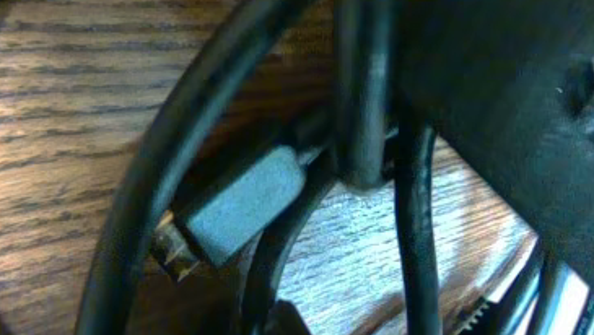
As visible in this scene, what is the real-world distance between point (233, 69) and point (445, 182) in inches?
2.68

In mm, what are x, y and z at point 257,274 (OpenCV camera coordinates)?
(-7, 18, 92)

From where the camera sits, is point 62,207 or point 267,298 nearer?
point 62,207

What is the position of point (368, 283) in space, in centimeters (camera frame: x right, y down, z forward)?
(1.6, 2.6, 12.0)

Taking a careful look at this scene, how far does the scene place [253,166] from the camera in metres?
0.076

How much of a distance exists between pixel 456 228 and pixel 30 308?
97 mm

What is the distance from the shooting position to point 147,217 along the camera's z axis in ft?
0.232

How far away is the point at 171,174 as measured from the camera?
0.230 feet

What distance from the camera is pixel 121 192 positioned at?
0.233 ft

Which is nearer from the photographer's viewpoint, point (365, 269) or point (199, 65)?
point (199, 65)

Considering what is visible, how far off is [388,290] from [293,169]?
0.057 m

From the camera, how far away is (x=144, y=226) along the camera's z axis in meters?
0.071

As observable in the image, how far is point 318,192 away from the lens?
0.090m

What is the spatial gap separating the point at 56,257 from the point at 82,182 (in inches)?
0.46

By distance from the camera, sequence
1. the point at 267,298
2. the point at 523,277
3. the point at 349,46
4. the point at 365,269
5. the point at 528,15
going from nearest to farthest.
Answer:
1. the point at 528,15
2. the point at 349,46
3. the point at 267,298
4. the point at 365,269
5. the point at 523,277

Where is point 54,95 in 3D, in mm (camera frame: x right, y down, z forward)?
(-30, -9, 62)

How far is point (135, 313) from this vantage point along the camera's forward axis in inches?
3.30

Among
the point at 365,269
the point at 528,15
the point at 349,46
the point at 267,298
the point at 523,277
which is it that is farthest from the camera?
the point at 523,277

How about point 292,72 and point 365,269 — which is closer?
point 292,72

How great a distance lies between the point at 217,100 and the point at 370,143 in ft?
0.080

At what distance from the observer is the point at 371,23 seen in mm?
69

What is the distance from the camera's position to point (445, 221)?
12.8 centimetres

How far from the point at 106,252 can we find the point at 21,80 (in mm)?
26
